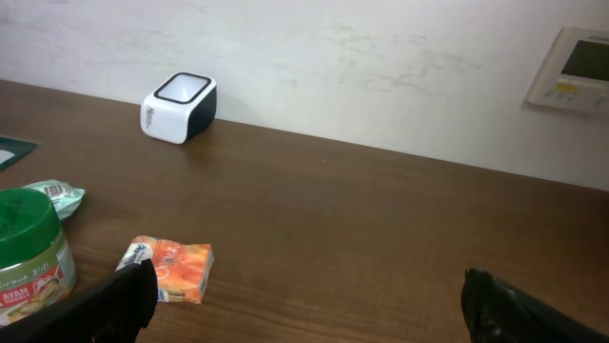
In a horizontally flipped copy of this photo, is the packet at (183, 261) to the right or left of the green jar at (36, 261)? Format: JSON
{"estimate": "left"}

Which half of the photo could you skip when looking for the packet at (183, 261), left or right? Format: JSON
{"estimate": "right"}

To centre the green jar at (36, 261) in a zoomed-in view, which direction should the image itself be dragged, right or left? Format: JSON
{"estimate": "right"}

